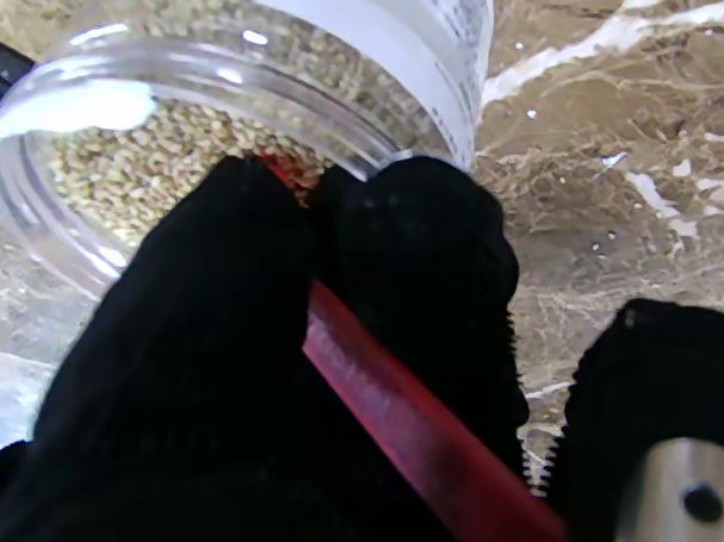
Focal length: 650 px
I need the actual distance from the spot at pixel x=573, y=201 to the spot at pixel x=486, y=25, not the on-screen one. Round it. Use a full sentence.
Measured in 3D, the distance from the spot at pixel x=573, y=201 to the spot at pixel x=486, y=25 is 9 centimetres.
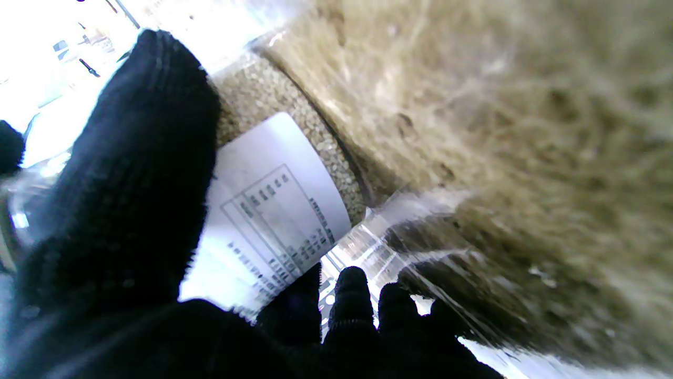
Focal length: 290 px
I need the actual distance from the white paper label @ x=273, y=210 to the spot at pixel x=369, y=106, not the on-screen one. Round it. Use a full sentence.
Measured in 3D, the distance from the white paper label @ x=273, y=210 to the spot at pixel x=369, y=106 is 4 centimetres.
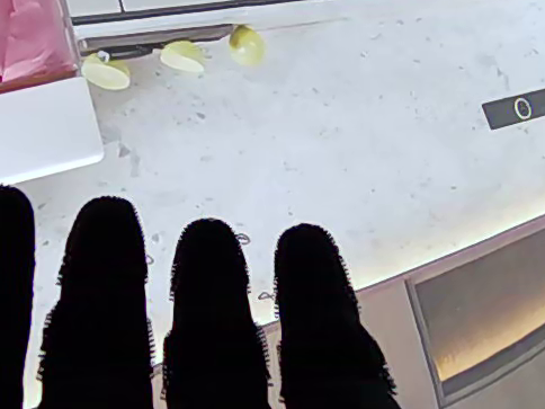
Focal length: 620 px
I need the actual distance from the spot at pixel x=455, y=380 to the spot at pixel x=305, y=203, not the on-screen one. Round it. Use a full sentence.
Measured in 3D, the distance from the spot at pixel x=455, y=380 to the spot at pixel x=305, y=203 is 27 centimetres.
